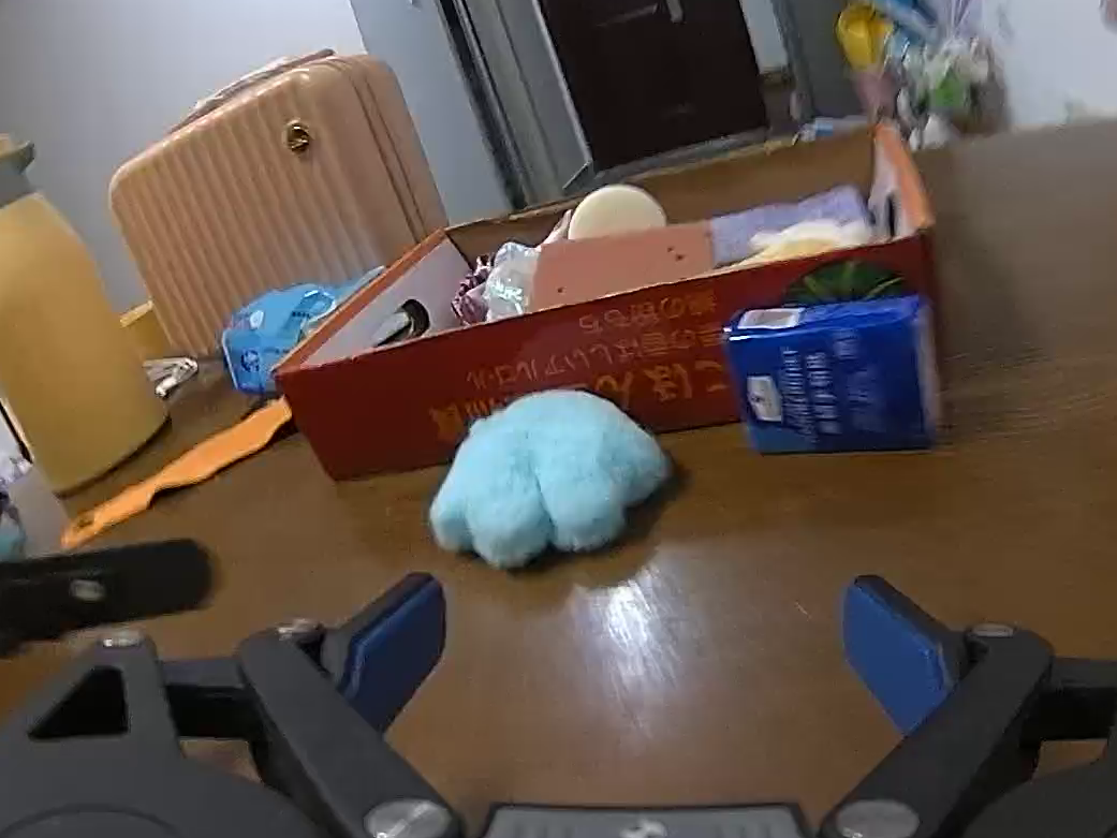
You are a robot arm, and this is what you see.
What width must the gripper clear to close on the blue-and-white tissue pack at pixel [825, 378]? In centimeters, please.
7.7 centimetres
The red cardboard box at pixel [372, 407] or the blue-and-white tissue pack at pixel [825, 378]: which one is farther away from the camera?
The red cardboard box
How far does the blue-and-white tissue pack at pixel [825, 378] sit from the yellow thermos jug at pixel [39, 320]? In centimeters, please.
62.4 centimetres
